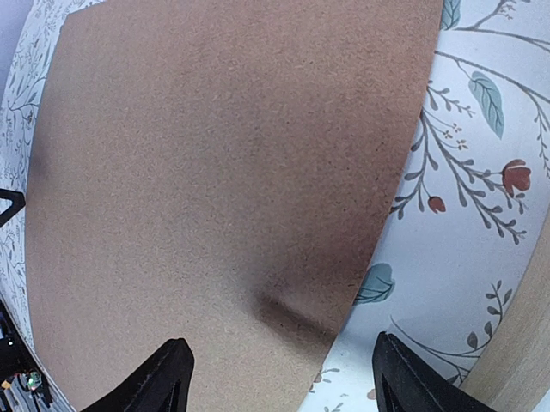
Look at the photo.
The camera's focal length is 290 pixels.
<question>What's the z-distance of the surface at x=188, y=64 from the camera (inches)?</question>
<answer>It's about 4.9 in away.</answer>
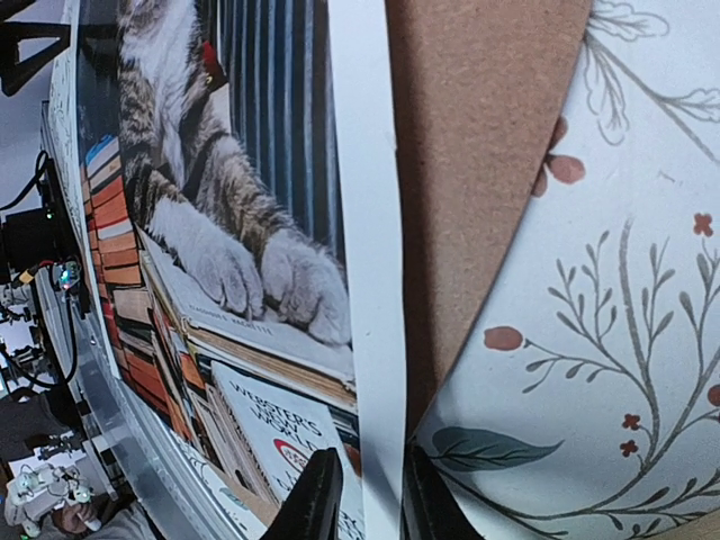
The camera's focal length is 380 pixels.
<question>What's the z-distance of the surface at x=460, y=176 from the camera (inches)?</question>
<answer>It's about 2.7 in away.</answer>
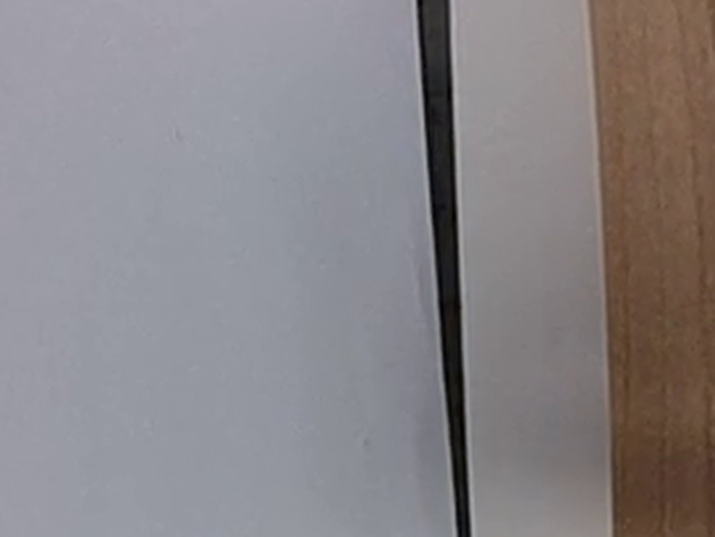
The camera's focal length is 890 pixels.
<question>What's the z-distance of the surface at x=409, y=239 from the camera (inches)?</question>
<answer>It's about 6.2 in away.</answer>
